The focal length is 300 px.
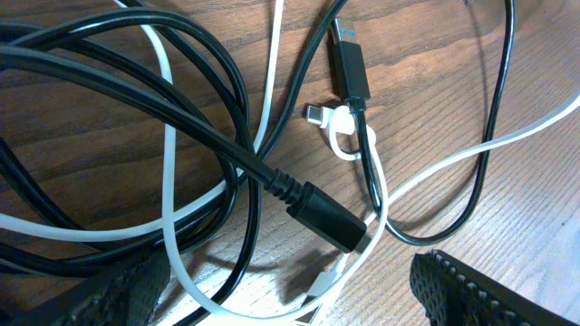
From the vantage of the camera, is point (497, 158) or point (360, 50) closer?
point (360, 50)

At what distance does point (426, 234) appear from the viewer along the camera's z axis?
17.2 centimetres

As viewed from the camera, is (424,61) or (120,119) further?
(424,61)

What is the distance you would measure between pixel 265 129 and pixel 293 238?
0.163 feet

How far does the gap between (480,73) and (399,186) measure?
0.357 ft

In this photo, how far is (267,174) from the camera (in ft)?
0.310

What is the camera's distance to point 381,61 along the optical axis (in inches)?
6.23

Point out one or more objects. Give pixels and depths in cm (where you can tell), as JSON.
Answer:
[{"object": "white cable", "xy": [168, 189]}, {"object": "small white plug", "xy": [316, 114], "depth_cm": 13.4}, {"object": "black cable", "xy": [230, 100]}, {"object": "black USB plug", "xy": [349, 62], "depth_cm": 13.9}]

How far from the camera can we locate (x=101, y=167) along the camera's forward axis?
9.9 cm

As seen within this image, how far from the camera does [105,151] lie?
3.91 inches

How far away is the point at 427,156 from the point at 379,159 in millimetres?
38

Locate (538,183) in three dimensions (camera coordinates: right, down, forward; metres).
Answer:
(0.198, 0.016, 0.234)

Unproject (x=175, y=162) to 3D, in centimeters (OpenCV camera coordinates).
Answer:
(-4.4, 0.0, 11.0)

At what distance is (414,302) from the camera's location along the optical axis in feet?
0.548

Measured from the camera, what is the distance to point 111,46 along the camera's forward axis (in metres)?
0.101

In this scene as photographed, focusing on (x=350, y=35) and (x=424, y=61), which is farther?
(x=424, y=61)

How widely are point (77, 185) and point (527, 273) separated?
294mm

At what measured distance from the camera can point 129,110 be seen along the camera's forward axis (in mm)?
103
